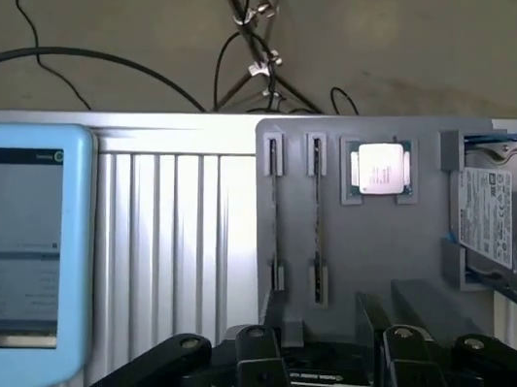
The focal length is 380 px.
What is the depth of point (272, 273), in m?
0.32
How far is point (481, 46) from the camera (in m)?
1.19
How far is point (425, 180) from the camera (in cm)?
33.2
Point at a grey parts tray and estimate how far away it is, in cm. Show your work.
Location: (377, 241)
Edges: (258, 228), (448, 228)
Apparent size = 448 - 258 = 190 px
Actual size ≈ 16.6 cm
Depth = focal length · actual size / apparent size = 380 · 16.6 / 190 = 33.2 cm
